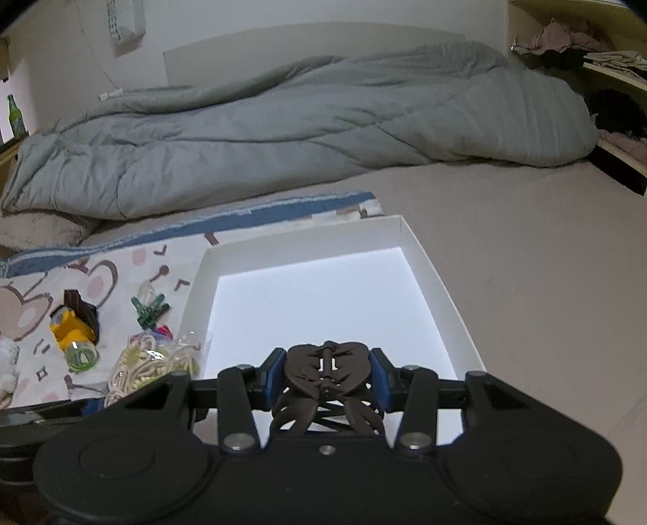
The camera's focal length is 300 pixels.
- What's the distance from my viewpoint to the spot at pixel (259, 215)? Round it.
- 0.50 meters
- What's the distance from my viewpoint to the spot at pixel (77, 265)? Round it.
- 0.43 meters
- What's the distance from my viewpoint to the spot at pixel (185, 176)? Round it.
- 0.56 meters
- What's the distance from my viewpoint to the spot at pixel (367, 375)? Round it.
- 0.12 meters
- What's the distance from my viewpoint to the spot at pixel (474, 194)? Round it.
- 0.54 meters
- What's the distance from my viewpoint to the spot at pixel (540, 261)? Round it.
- 0.38 meters
